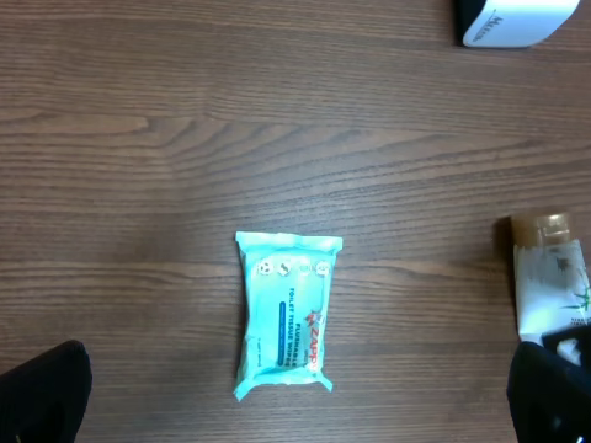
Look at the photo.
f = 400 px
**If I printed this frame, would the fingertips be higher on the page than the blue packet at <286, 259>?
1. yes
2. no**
2

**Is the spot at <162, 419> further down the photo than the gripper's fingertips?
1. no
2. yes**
2

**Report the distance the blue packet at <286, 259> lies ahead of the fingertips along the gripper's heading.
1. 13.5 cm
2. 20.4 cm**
2

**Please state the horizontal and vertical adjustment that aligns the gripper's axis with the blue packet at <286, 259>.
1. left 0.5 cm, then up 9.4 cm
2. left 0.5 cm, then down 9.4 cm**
2

